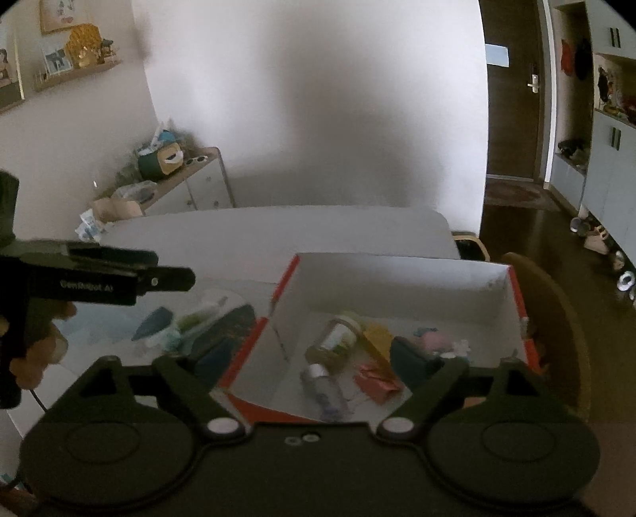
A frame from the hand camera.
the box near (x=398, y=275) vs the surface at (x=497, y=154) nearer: box near (x=398, y=275)
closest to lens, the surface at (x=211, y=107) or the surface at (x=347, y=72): surface at (x=347, y=72)
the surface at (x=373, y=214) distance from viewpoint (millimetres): 638
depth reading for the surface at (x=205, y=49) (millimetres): 1019
